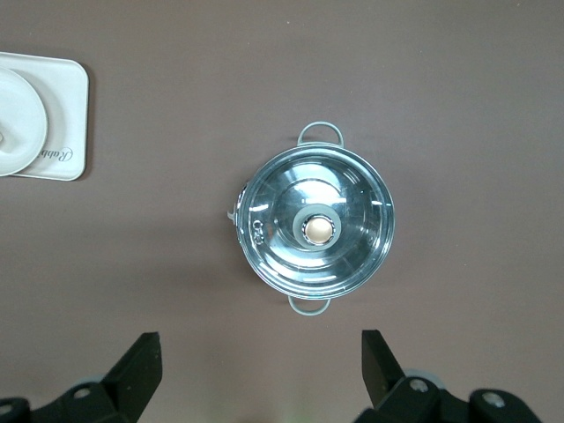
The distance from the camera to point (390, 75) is 624 millimetres.
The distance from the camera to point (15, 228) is 662 millimetres.
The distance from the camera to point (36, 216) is 659 millimetres.
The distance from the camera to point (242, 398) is 704 millimetres.
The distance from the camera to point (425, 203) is 652 millimetres.
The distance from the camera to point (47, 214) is 659 millimetres.
